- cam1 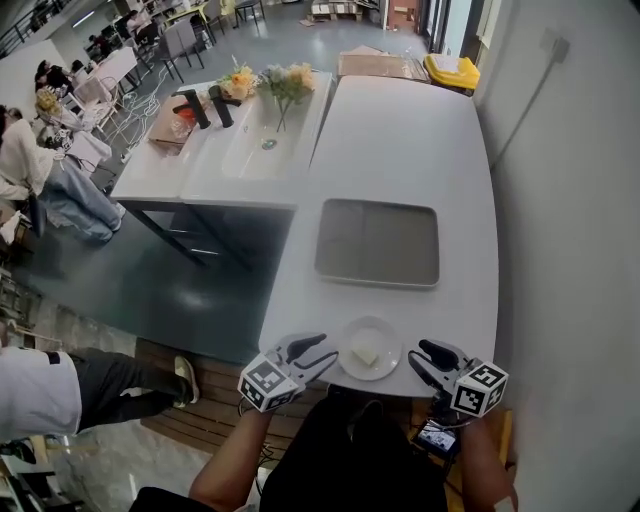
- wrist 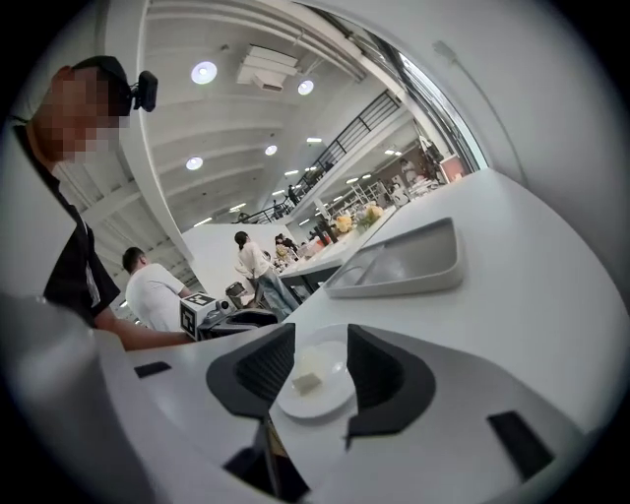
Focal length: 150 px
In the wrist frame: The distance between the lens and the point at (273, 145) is 4.92 metres.
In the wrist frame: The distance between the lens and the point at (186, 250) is 2.70 metres.
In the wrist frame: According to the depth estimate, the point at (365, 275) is 0.34 metres from the camera.
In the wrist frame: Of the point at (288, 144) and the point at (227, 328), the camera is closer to the point at (227, 328).
